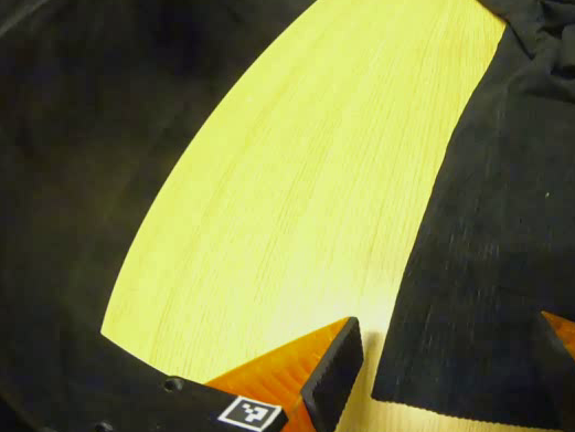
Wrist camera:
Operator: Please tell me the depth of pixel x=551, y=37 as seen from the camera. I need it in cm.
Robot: About 17.2cm
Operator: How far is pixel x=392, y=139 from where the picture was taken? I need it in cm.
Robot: About 20.4cm
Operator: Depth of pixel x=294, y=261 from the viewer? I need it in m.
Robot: About 0.186m
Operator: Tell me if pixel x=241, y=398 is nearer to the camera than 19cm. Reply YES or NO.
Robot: YES
